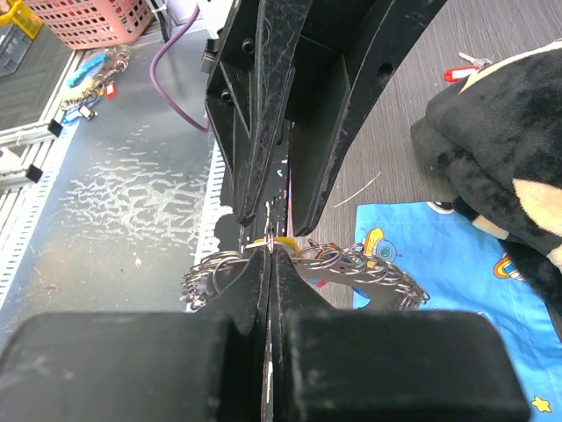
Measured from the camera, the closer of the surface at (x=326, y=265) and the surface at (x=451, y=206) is the surface at (x=326, y=265).
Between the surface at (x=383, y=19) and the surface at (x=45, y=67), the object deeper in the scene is the surface at (x=45, y=67).
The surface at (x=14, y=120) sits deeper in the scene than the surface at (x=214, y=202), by 1.88 m.
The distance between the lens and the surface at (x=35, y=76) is 2.62 m.
